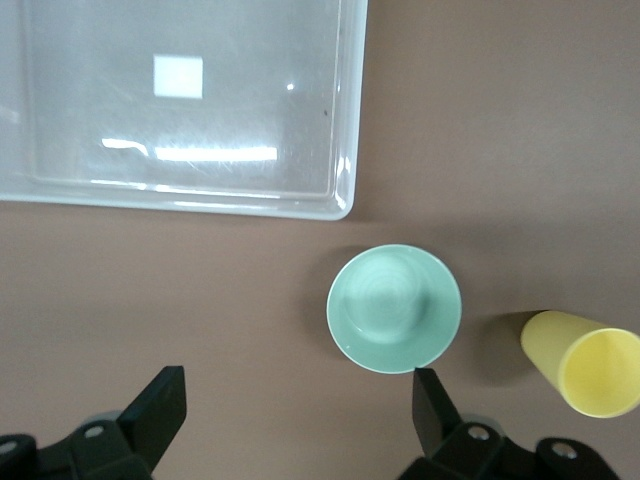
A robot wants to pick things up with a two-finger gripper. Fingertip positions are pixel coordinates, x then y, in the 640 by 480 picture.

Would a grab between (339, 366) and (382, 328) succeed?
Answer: Yes

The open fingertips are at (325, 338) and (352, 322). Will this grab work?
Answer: Yes

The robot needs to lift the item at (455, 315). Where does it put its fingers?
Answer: [[406, 318], [432, 368]]

